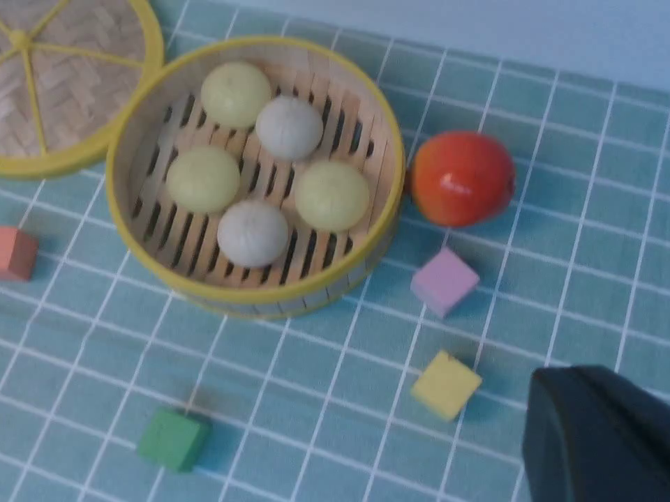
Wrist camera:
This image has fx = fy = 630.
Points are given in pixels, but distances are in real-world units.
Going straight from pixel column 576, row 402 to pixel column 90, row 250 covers 48.9 centimetres.
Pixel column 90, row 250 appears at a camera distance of 51.9 centimetres.
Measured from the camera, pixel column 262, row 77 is 50.2 centimetres away.
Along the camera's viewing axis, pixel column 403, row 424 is 45.7 centimetres out.
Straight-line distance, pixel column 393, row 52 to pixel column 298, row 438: 34.0 centimetres.
